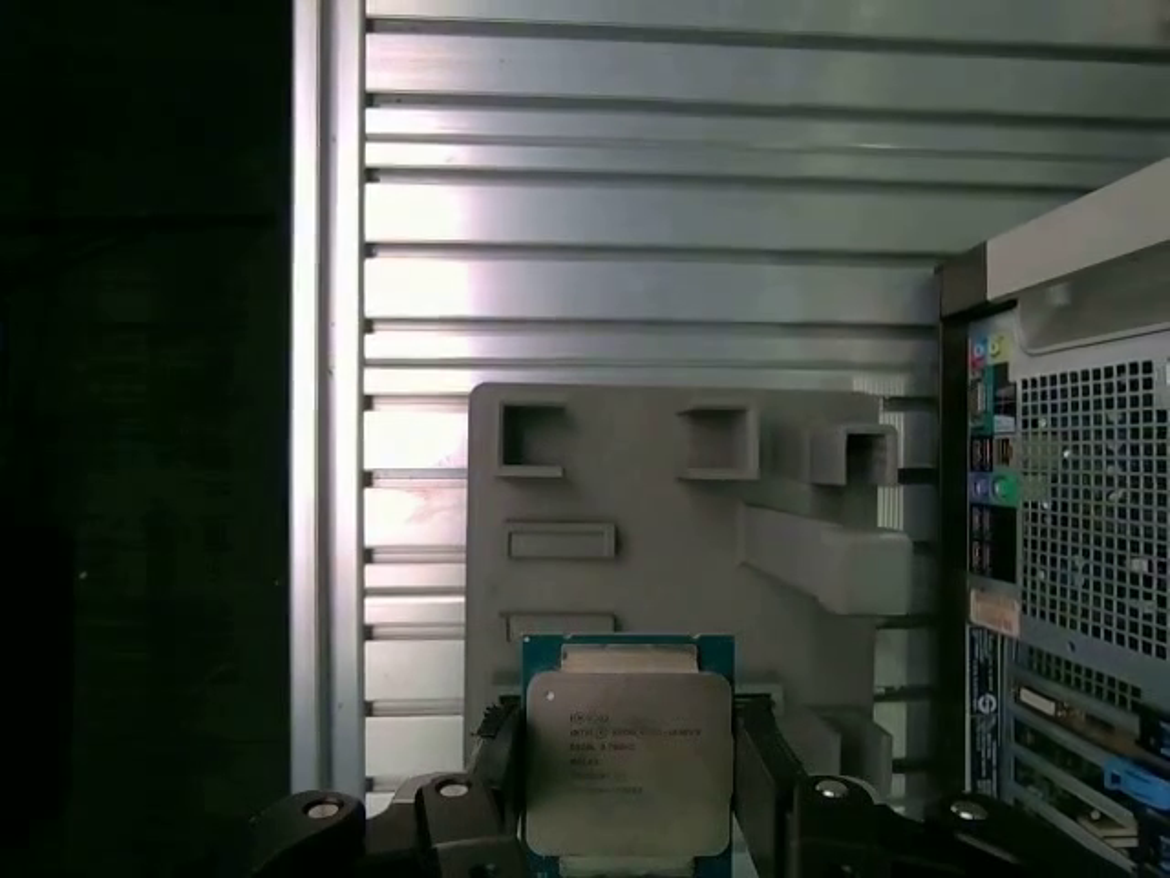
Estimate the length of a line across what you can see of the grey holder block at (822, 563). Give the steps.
True span: about 2.8 cm
Edges: (817, 598), (830, 523)
Span in pixels = sqrt((830 - 817)^2 + (598 - 523)^2) = 76 px
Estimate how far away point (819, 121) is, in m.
0.39
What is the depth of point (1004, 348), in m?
0.35
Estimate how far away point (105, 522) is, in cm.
117.0
